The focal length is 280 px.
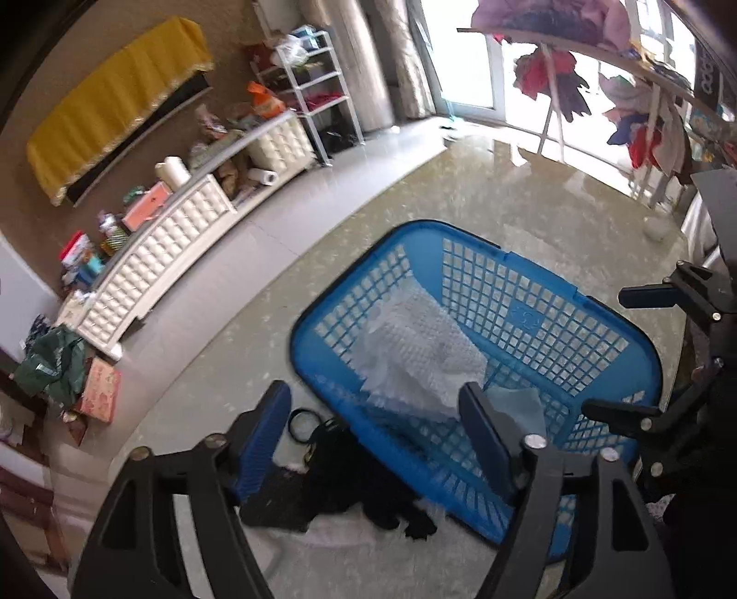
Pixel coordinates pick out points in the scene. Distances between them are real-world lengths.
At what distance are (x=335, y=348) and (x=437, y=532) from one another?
0.215 meters

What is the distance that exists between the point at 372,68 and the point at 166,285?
166.9 cm

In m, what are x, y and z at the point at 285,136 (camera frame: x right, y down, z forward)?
(-0.453, -0.915, 1.252)

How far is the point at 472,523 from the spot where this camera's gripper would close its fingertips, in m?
0.105

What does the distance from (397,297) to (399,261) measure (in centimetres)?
3.4

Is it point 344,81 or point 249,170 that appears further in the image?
point 249,170

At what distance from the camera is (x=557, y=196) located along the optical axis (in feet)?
1.338

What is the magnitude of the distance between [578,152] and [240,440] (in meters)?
1.874

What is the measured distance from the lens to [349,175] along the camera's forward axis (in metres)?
1.364

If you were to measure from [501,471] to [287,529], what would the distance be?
0.830 ft

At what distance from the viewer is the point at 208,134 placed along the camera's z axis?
104.2 centimetres

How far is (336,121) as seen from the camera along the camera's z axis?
150.3 cm

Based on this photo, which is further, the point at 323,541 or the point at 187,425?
the point at 187,425

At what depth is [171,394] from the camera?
0.383 metres

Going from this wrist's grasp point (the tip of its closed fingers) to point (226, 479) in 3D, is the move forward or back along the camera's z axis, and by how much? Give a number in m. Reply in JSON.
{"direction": "back", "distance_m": 0.072}

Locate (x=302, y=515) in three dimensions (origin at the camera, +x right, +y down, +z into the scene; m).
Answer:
(-0.065, 0.199, 0.212)

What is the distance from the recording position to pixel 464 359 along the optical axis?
0.856 ft

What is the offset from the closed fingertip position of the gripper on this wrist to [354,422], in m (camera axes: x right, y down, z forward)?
(-0.010, 0.039, 0.042)

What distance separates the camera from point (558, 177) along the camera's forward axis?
43.6 centimetres

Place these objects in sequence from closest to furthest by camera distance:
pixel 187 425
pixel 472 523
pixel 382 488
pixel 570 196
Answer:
pixel 472 523, pixel 382 488, pixel 187 425, pixel 570 196

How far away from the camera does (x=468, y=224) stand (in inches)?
16.29

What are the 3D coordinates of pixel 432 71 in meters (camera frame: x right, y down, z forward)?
(0.389, -1.493, 1.274)

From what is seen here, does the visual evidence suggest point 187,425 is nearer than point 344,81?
Yes

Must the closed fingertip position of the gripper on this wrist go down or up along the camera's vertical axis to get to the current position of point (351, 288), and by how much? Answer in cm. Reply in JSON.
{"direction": "up", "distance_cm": 5.2}

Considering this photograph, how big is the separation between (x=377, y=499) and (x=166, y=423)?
0.381 m

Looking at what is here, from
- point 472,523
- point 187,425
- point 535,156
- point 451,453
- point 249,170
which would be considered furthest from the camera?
point 249,170

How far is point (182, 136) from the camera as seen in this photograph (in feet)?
3.417
